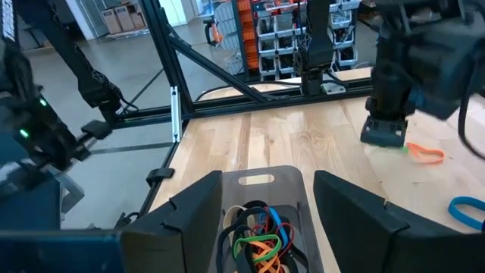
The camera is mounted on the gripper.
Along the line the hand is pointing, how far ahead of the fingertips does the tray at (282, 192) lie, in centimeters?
about 25.0 centimeters
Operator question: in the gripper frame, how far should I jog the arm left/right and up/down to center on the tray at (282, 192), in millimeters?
right by 53 millimeters, down by 171 millimeters
